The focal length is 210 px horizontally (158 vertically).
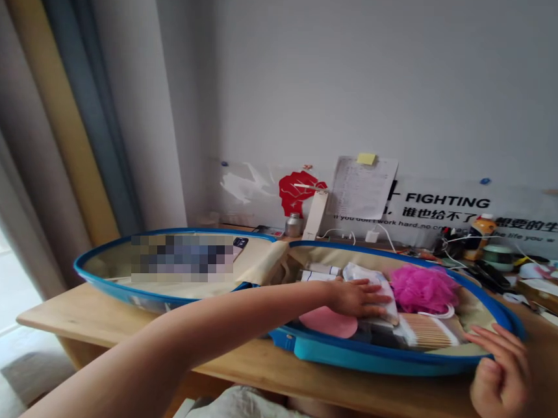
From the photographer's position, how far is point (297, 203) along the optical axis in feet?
2.83

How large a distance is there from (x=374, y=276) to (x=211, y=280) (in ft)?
1.55

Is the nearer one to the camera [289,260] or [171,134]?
[289,260]

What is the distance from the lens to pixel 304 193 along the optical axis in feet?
2.71

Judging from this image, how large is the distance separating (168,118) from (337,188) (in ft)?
2.06

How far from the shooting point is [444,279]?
357mm

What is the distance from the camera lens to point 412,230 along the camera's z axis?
766mm

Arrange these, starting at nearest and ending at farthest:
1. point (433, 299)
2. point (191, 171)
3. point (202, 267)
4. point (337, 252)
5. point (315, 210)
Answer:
point (433, 299), point (337, 252), point (202, 267), point (315, 210), point (191, 171)

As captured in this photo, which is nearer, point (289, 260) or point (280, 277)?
point (280, 277)

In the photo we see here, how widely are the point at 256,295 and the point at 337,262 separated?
0.35 metres

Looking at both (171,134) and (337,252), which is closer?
(337,252)

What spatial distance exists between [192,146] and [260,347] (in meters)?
0.90

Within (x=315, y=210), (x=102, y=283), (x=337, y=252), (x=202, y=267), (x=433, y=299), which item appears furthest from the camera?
(x=315, y=210)

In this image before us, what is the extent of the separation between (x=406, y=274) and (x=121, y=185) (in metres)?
0.90

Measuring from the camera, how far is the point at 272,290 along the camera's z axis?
270 millimetres

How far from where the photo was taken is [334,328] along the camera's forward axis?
1.020ft

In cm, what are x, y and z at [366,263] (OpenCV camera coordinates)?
(23.1, 19.1, 51.8)

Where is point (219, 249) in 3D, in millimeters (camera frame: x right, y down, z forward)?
(-185, 170, 667)

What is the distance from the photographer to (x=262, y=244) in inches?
22.44

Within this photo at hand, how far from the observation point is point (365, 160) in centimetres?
68.8

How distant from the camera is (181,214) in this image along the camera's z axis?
2.679ft

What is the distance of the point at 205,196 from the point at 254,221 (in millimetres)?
249

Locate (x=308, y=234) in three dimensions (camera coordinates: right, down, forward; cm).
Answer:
(11.8, 13.5, 81.6)
